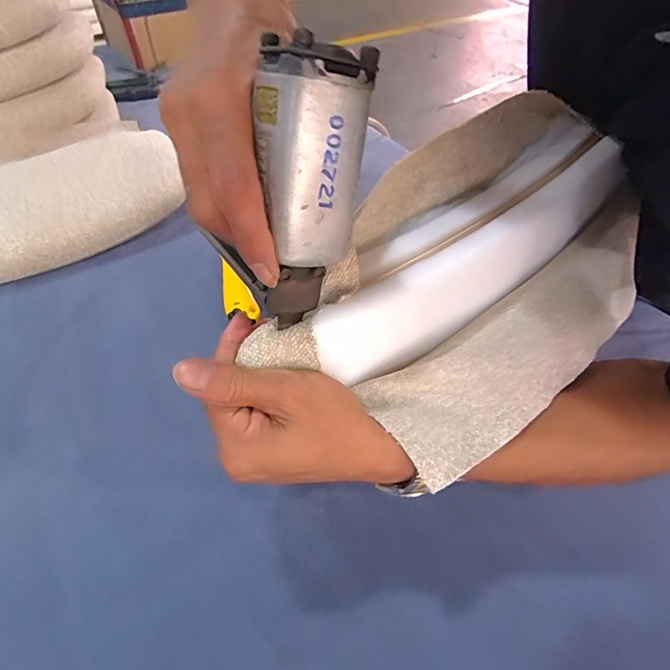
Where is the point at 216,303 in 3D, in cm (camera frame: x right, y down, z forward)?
(-14.2, -3.7, 48.5)

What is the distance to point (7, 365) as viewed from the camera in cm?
43.7

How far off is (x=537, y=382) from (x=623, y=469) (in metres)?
0.074

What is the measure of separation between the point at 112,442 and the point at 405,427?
0.979 feet

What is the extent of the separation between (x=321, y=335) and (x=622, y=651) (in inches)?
15.31

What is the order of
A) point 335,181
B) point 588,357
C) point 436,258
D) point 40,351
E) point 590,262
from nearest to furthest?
point 335,181 < point 436,258 < point 588,357 < point 590,262 < point 40,351

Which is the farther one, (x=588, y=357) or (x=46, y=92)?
(x=46, y=92)

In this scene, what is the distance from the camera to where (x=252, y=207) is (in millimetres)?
178

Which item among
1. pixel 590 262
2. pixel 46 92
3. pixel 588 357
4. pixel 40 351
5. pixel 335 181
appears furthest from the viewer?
pixel 46 92

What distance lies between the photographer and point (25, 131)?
56.6 cm

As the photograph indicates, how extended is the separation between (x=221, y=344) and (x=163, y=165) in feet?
1.378

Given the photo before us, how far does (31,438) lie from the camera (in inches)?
15.08

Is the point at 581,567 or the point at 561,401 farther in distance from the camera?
the point at 581,567

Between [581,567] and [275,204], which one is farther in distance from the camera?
[581,567]

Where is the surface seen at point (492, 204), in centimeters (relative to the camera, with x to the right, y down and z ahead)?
(11.2, -9.3, 28.8)

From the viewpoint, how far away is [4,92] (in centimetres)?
54.6

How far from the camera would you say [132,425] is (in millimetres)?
398

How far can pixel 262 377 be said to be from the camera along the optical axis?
0.717 ft

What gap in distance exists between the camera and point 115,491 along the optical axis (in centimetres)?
35.5

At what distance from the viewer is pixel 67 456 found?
37.5 centimetres

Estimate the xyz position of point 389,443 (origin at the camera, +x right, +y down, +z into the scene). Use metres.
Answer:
(0.031, 0.062, 0.229)

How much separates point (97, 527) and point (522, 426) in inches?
13.35

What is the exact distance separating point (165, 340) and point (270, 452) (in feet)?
0.999
